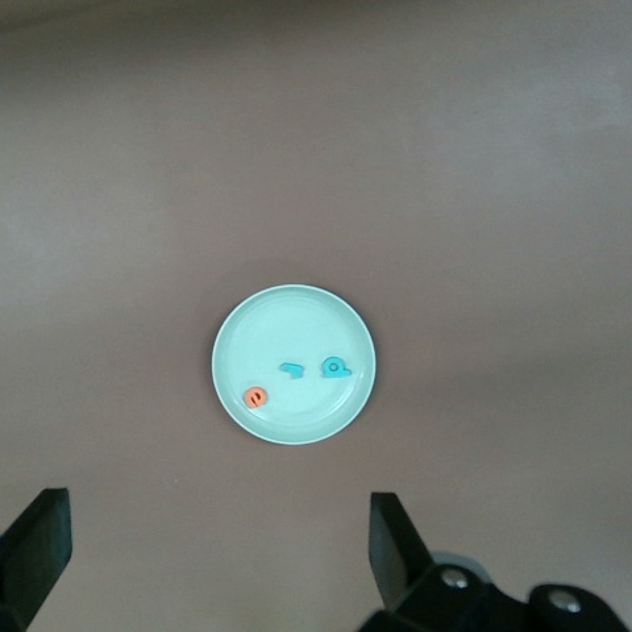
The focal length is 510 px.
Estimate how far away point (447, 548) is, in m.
0.67
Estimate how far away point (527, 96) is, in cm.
59.1
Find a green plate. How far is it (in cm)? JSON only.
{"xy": [295, 342], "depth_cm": 63.6}
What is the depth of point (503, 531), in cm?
66.1
